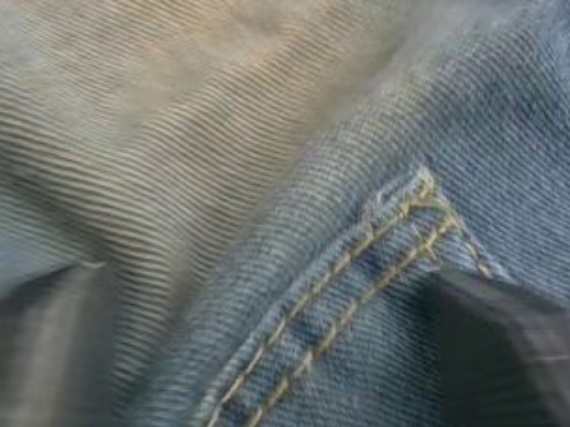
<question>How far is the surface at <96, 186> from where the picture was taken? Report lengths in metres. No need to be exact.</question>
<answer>0.10</answer>
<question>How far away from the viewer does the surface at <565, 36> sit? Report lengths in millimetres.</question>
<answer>122</answer>
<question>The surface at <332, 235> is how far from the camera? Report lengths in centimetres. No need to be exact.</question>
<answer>10</answer>
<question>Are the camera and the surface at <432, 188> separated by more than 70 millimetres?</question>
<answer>yes</answer>
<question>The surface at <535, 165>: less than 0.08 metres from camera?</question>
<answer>no</answer>
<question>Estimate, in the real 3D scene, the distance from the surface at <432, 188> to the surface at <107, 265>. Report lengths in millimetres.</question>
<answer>48</answer>
